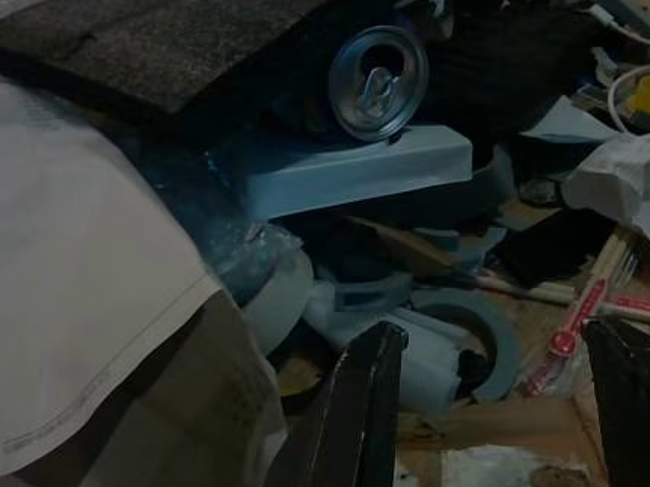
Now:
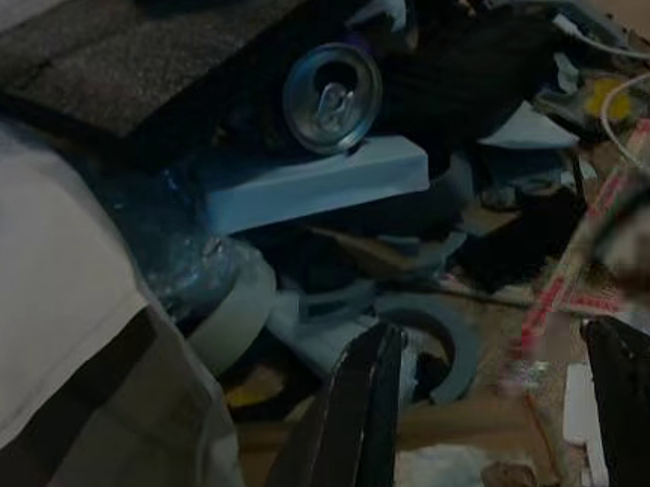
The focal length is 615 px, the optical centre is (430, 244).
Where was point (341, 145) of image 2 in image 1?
[383, 132]
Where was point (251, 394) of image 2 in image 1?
[286, 386]
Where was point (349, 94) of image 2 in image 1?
[394, 79]
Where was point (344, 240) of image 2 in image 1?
[383, 231]
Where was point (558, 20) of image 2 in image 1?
[596, 12]
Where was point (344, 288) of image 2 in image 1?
[384, 280]
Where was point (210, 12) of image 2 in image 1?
out of view
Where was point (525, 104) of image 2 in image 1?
[564, 98]
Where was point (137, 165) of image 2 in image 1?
[185, 144]
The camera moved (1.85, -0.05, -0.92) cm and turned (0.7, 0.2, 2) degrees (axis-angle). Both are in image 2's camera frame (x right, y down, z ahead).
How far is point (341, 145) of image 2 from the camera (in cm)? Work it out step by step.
Same point in image 1: (383, 132)
Lens distortion: small
With the camera's turn undone = (383, 132) rotated by (-0.7, -0.2, -2) degrees = (377, 141)
Shift in x = 377 − 341 = 36 px
Pixels from centre = 377 − 430 = -53 px
Depth = (focal length × move right − pixels from centre × move ahead) ÷ shift = (615 × 1.85 − (-53) × (-0.92)) ÷ 36 = (1137.75 − 48.76) ÷ 36 = 1088.99 ÷ 36 = 30.2 cm
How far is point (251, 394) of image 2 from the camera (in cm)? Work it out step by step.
Same point in image 1: (286, 386)
Lens distortion: small
With the camera's turn undone = (286, 386) rotated by (-0.7, -0.2, -2) degrees = (289, 399)
Shift in x = 289 − 251 = 38 px
Pixels from centre = 289 − 430 = -141 px
Depth = (focal length × move right − pixels from centre × move ahead) ÷ shift = (615 × 1.85 − (-141) × (-0.92)) ÷ 38 = (1137.75 − 129.72) ÷ 38 = 1008.03 ÷ 38 = 26.5 cm
